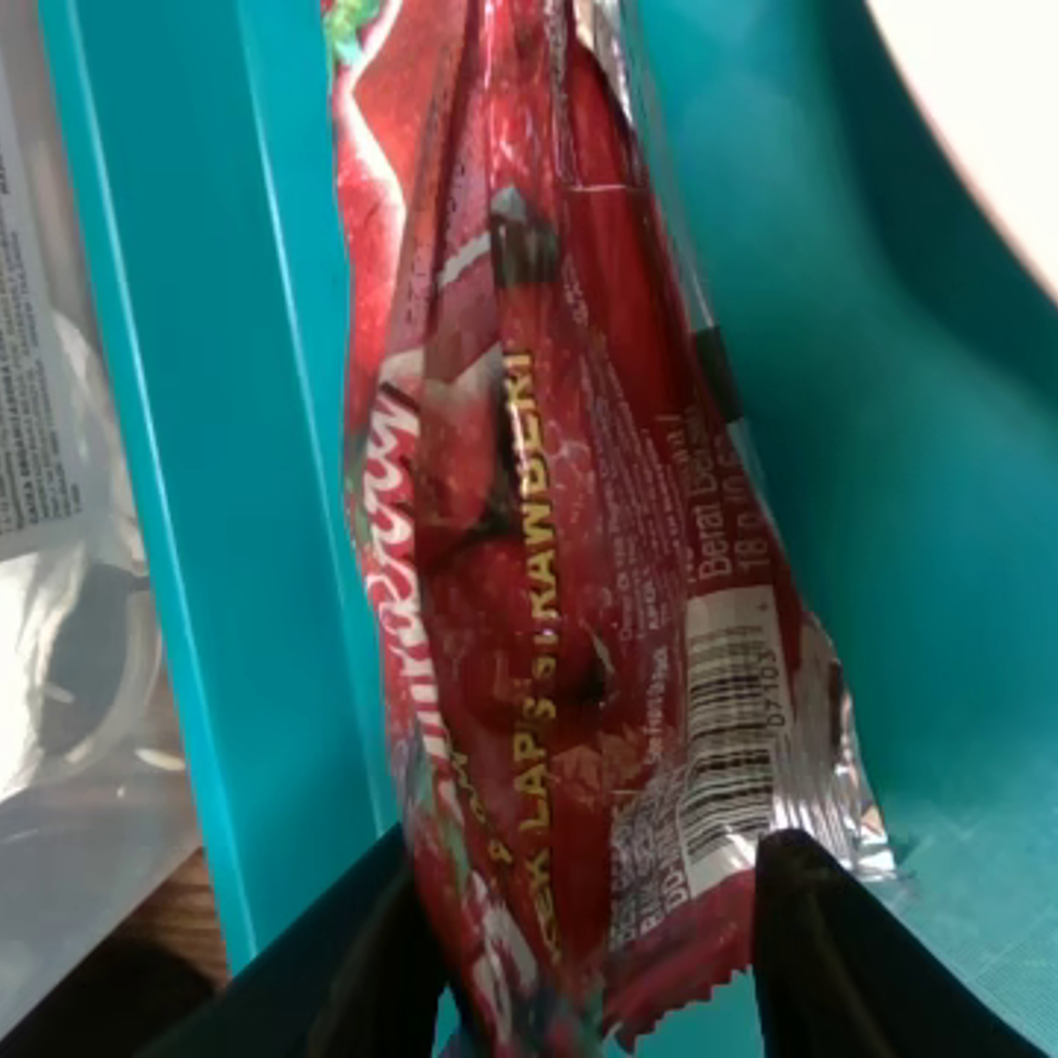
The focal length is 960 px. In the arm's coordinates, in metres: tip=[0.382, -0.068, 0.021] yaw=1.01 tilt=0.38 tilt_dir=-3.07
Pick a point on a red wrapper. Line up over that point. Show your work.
Red wrapper: pixel (618, 703)
Where the gripper would land: (595, 869)
Gap right in the picture ≈ 0.005 m
Gap up in the picture ≈ 0.023 m
Picture right, in the arm's axes = (cos(yaw), sin(yaw)) = (cos(1.01), sin(1.01)) = (0.532, 0.847)
Picture up, in the arm's axes = (-sin(yaw), cos(yaw)) = (-0.847, 0.532)
Move = gap right × picture right + gap up × picture up = 0.005 × (0.532, 0.847) + 0.023 × (-0.847, 0.532) = (-0.017, 0.016) m
Target = tip + move = (0.382, -0.068) + (-0.017, 0.016) = (0.365, -0.052) m
Length of the move = √((-0.017)² + 0.016²) = 0.023 m
Already lined up (within 0.02 m)? 0.023 ≥ 0.02, so no
